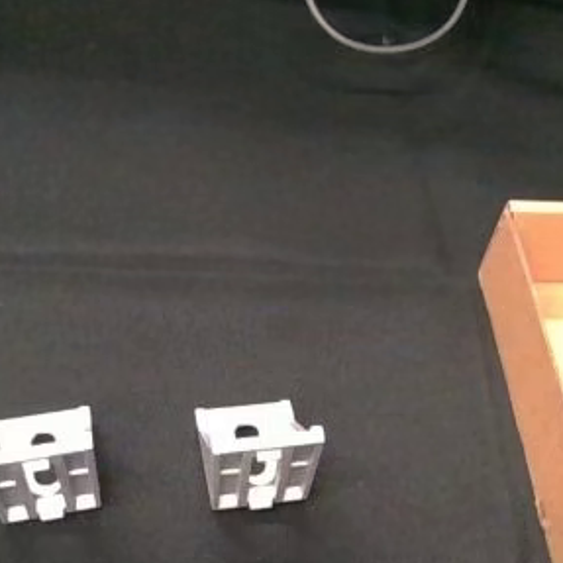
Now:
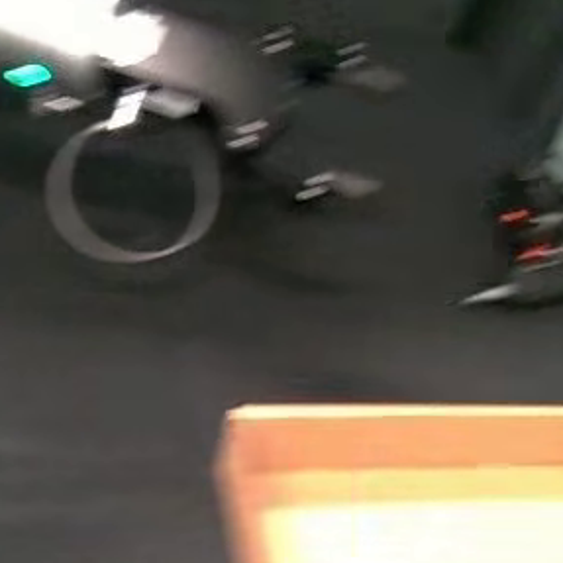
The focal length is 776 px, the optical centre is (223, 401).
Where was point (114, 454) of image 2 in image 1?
[364, 259]
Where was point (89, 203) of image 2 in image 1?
[321, 5]
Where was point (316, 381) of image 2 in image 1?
out of view
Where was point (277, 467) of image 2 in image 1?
[544, 279]
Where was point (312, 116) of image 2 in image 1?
out of view
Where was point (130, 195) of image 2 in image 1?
out of view
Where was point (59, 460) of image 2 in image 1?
[307, 262]
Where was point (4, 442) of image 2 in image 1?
[250, 242]
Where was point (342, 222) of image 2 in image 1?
out of view
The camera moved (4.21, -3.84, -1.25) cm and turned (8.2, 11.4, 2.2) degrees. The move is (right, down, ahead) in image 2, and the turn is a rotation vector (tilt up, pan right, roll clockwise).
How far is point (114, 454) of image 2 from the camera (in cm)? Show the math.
In image 1: (364, 259)
Lens distortion: small
Without the rotation = (364, 259) rotated by (-8.2, -11.4, -2.2) degrees = (204, 371)
Disparity in x = 204 - 114 = 90 px
Pixels from centre = 204 - 223 = -19 px
Depth = (focal length * move right - pixels from centre * move ahead) / disparity = (776 * 4.21 - (-19) * (-1.25)) / 90 = (3266.96 - 23.75) / 90 = 3243.21 / 90 = 36.0 cm
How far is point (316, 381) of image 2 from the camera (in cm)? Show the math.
In image 1: out of view, so can't triangulate
Depth ~ 42.2 cm
